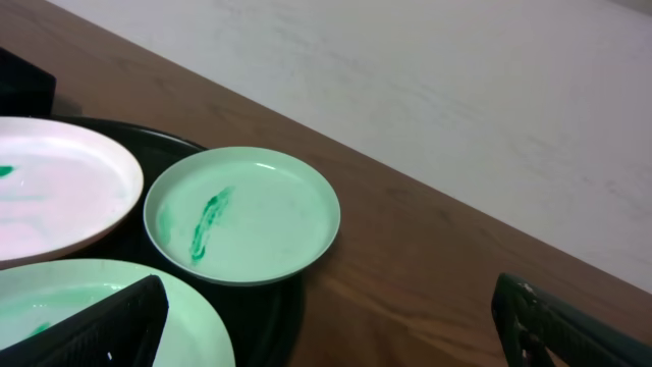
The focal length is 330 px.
The white plate @ (51, 290) lies to the gripper's left.
